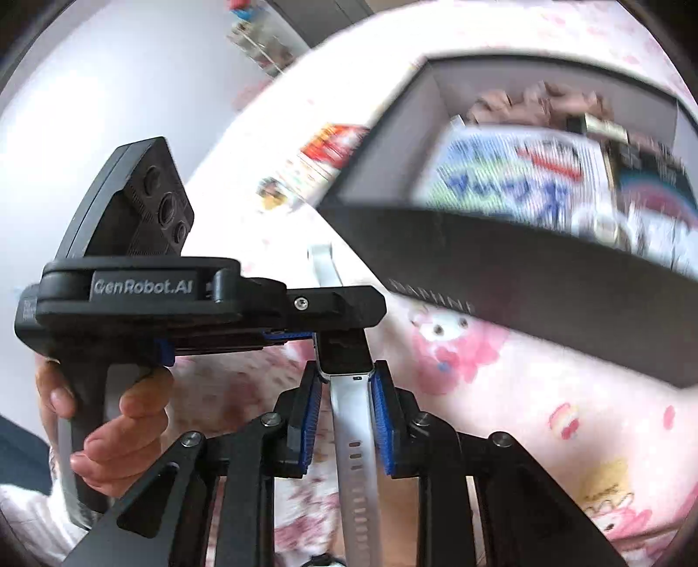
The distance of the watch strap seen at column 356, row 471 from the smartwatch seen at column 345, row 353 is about 5 centimetres.
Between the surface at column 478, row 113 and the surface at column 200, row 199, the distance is 56 centimetres.
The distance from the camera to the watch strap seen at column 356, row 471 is 9 centimetres.
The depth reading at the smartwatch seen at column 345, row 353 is 12 centimetres.
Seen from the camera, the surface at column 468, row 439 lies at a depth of 7 centimetres.
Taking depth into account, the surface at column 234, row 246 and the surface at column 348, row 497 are 34 centimetres apart.
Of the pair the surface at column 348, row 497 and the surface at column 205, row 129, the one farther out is the surface at column 205, row 129.
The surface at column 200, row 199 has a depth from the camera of 51 centimetres.
